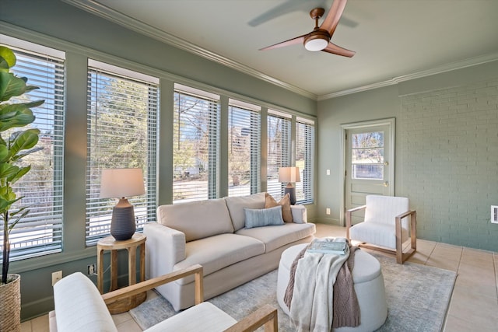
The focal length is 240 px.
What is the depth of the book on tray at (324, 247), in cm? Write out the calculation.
Edges: (308, 246), (348, 249)
True size ~ 37.9 cm
Apparent size = sqrt((348 - 308)**2 + (249 - 246)**2) = 40 px
Depth = focal length * true size / apparent size = 240 * 37.9 / 40 = 227.4 cm
